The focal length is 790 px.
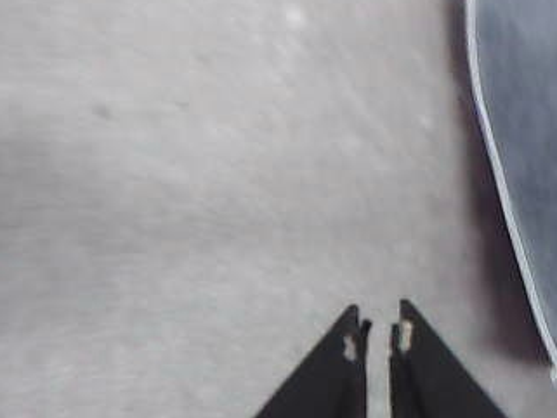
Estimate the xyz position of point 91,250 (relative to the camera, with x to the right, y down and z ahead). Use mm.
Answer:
(-62, 13, 276)

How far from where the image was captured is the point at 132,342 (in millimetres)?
274

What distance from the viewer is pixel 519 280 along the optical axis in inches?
12.56

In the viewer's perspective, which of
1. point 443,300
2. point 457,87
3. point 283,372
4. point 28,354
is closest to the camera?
point 28,354

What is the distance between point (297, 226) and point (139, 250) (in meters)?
0.057

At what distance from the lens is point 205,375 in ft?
0.913

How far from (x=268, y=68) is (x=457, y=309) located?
121 mm

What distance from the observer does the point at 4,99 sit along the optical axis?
278 mm

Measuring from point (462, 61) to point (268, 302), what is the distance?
0.137m

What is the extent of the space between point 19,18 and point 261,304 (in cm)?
13.1

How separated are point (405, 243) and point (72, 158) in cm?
12.7

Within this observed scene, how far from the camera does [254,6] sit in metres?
0.313

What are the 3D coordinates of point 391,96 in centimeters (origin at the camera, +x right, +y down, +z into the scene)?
(4.6, -4.7, 32.2)

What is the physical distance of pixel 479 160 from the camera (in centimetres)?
32.6

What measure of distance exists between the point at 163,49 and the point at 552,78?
0.175 meters

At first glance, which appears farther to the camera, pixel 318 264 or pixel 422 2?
pixel 422 2

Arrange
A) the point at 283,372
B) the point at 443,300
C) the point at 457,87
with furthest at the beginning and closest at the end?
the point at 457,87 > the point at 443,300 > the point at 283,372

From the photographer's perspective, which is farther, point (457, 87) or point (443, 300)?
point (457, 87)

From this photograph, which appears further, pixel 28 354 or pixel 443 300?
pixel 443 300

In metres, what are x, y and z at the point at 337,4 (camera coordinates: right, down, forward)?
(0.024, -0.086, 0.324)

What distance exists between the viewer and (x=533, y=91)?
1.124 feet

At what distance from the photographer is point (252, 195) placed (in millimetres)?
296

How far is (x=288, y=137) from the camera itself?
30.5 centimetres
